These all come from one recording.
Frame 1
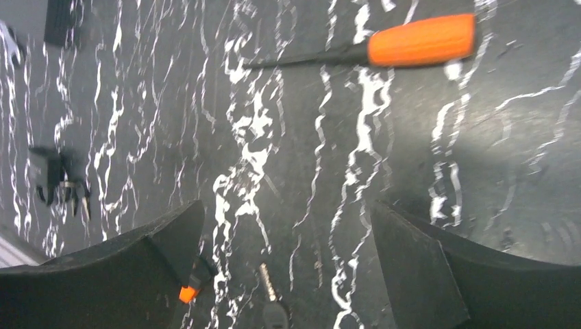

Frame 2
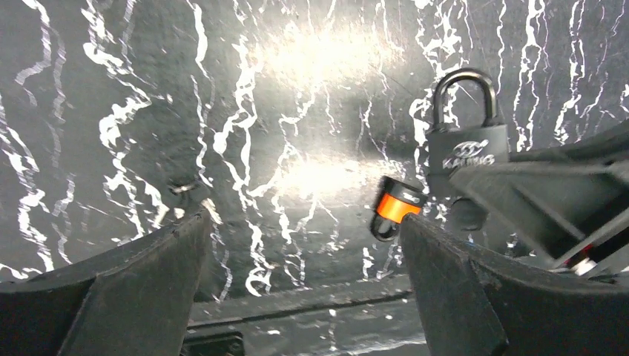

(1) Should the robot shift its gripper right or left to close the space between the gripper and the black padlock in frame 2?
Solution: right
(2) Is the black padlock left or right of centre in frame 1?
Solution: left
